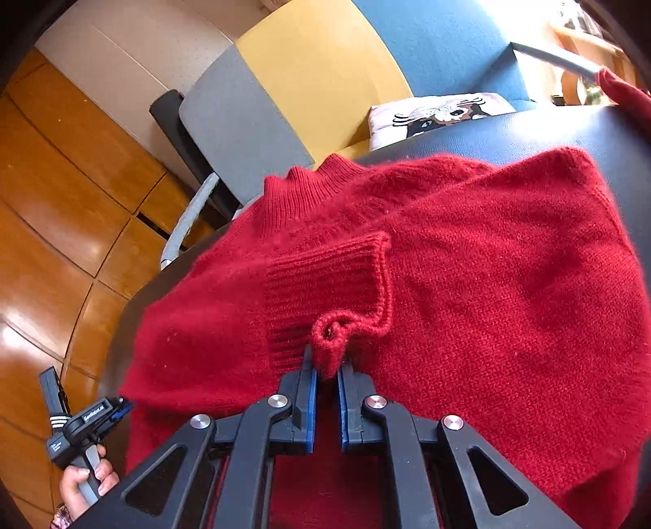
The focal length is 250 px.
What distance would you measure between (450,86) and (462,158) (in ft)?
1.95

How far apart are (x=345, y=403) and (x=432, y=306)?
57mm

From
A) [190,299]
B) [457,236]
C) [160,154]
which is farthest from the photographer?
[160,154]

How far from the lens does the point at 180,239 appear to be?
68.9cm

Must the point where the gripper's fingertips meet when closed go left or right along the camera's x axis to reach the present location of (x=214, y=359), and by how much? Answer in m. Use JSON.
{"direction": "left", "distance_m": 0.077}

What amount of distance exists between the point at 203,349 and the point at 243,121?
0.80 meters

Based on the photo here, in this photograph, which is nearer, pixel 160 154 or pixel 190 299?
pixel 190 299

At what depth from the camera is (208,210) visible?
131.5 cm

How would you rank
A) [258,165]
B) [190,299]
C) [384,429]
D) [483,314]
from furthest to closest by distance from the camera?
1. [258,165]
2. [190,299]
3. [483,314]
4. [384,429]

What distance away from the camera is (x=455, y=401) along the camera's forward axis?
3.21 inches

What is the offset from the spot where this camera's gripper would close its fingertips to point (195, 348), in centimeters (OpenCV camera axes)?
(-9.7, 1.1, 3.7)

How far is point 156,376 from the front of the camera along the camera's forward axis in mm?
182

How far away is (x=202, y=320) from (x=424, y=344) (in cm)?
15.6

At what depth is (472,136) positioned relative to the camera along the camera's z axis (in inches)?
6.60

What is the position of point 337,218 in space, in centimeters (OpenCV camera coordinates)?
(1.0, -4.7, 17.6)

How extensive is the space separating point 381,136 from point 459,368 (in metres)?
0.58

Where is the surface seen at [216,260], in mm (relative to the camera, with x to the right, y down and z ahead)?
(-115, -26, 249)

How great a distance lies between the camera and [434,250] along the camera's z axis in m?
0.12

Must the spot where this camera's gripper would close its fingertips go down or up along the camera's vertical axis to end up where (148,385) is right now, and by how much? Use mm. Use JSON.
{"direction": "down", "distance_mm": 59}

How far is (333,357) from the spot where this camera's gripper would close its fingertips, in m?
0.03

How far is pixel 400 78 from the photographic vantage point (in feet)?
1.60

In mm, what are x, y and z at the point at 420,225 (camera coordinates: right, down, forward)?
(53, -33, 129)

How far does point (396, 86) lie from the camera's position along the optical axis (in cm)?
50.7

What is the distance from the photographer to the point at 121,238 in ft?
2.93

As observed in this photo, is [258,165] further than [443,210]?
Yes

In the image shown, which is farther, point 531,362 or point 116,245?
point 116,245

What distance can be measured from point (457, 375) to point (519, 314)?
0.04 metres
